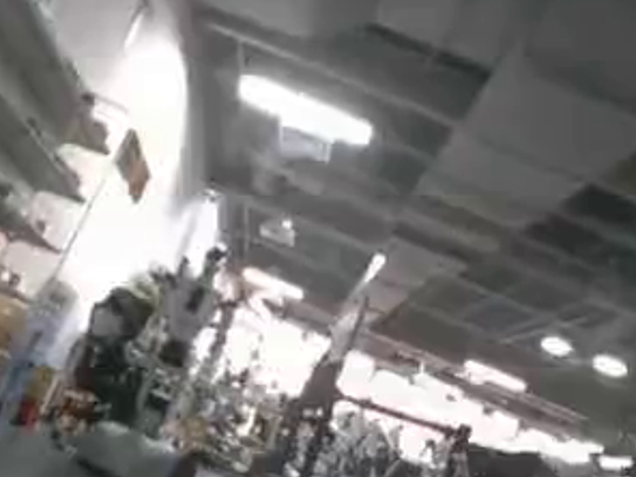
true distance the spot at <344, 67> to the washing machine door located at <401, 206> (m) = no washing machine door in view
